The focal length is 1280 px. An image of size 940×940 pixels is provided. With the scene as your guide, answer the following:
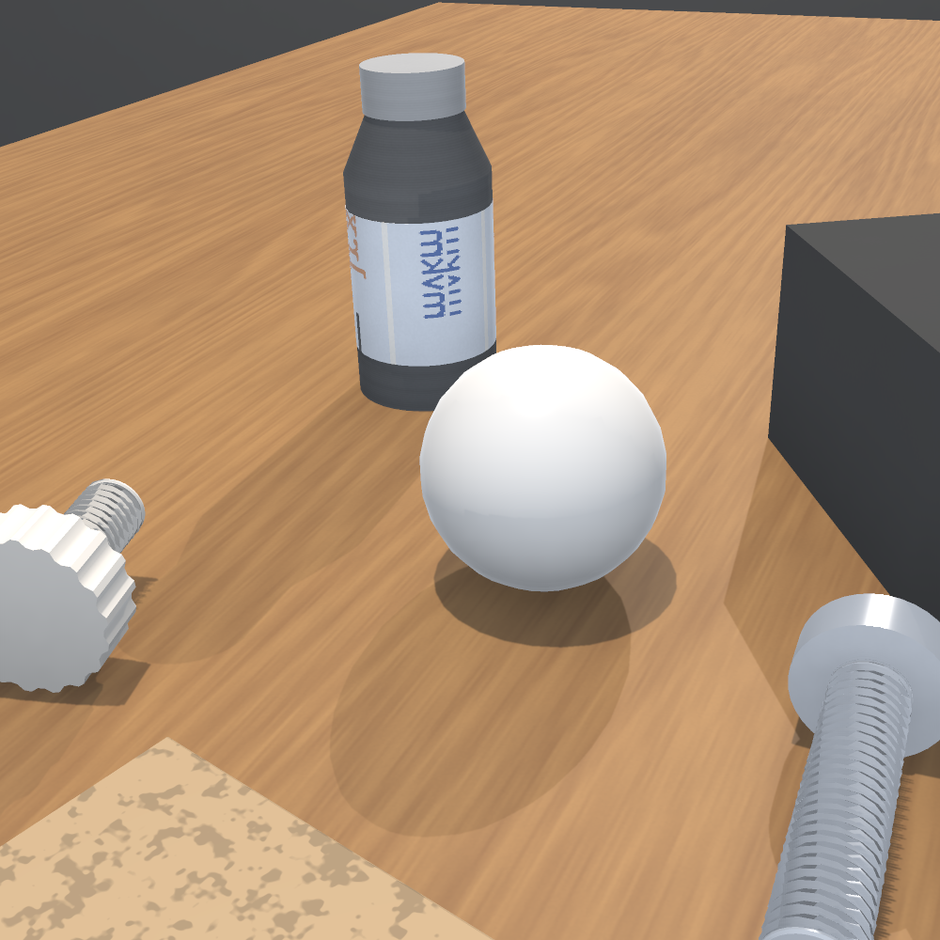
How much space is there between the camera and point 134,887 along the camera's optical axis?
19.5 cm

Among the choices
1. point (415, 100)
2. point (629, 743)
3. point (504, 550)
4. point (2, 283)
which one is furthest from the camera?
point (2, 283)

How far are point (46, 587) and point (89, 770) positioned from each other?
38 millimetres

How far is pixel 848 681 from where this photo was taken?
0.23m

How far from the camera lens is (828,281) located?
314 mm

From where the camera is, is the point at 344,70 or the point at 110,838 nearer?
the point at 110,838

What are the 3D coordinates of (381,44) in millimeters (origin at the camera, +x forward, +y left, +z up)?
(958, 67, 318)

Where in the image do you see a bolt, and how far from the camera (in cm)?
[66,586], 25.9 cm

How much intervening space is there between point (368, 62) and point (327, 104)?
0.43m

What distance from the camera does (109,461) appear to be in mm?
369

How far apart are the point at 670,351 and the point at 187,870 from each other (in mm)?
273

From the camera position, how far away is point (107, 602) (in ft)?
0.86

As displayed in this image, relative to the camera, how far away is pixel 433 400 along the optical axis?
39.0cm

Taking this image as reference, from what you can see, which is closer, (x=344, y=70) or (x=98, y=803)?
(x=98, y=803)

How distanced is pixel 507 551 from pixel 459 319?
0.12 m

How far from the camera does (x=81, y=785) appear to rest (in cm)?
24.7

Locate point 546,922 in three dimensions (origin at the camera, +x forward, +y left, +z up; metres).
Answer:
(0.214, -0.013, -0.076)

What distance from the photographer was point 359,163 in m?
0.37
